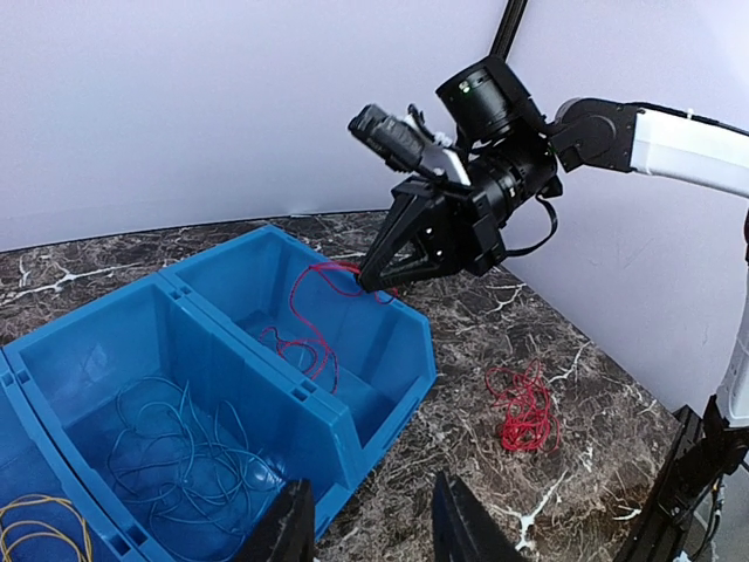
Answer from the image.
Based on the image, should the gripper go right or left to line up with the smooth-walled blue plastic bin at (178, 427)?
left
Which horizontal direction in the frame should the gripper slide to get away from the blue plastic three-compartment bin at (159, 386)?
right
